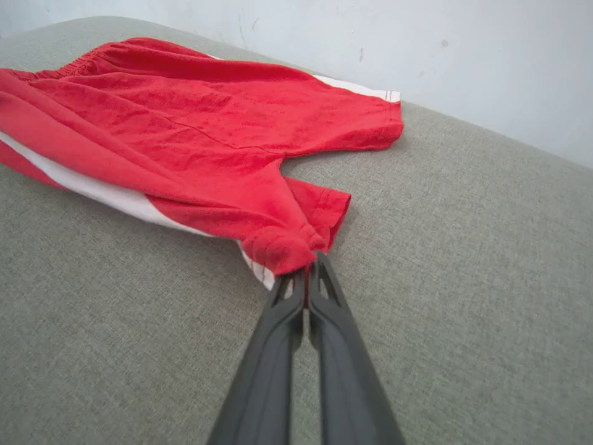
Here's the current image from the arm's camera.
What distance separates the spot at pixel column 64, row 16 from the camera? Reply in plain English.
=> 94.5 centimetres, roughly.
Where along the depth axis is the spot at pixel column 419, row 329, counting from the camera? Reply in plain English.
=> Somewhere near 16.9 centimetres.
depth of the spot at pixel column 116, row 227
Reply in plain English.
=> I'd estimate 20.9 centimetres.
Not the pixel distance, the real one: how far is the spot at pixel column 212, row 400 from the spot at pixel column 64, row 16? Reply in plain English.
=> Roughly 128.6 centimetres in a straight line.
